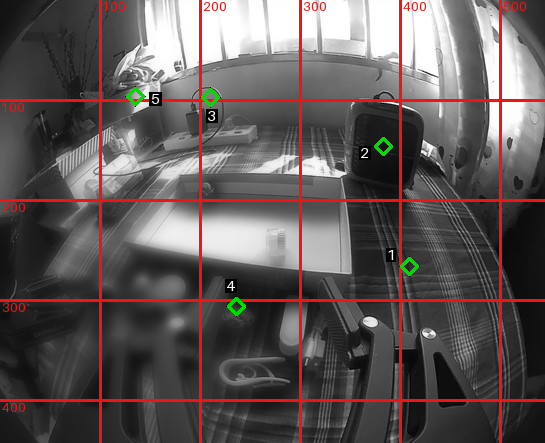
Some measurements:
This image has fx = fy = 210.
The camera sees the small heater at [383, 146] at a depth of 10 inches.
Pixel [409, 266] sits 7 inches from the camera.
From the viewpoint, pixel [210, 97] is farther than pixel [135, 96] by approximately 5 inches.
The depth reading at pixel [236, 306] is 6 inches.
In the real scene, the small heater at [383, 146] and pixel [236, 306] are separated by 11 inches, point to point.
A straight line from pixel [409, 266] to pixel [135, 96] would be 27 inches long.
